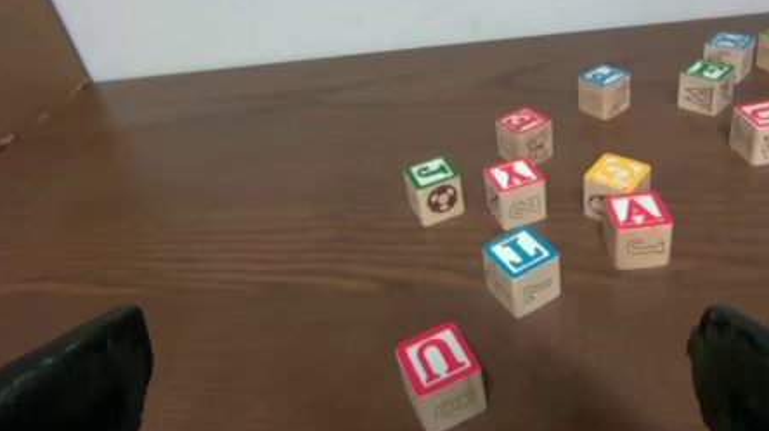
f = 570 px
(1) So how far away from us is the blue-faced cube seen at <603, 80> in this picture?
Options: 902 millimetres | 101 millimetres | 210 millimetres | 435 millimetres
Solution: 435 millimetres
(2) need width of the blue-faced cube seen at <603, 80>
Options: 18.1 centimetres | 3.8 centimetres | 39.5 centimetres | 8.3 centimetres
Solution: 3.8 centimetres
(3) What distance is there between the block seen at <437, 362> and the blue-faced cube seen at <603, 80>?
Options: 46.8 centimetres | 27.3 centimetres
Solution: 27.3 centimetres
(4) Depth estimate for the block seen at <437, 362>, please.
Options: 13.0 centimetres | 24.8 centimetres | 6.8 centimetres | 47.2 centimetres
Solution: 24.8 centimetres
